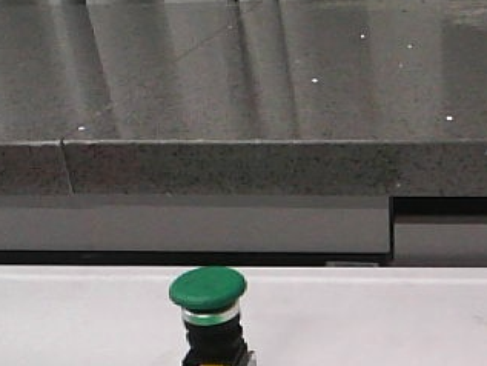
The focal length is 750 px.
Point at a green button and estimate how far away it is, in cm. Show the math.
Location: (209, 288)
Opposite edges: (169, 289), (245, 289)
Size in pixels = 245 - 169 = 76 px
Physical size ≈ 3.7 cm
Distance = focal length × physical size / size in pixels = 750 × 3.7 / 76 = 36.5 cm
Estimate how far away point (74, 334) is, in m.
0.491
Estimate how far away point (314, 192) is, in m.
0.519
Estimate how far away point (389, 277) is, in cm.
53.8
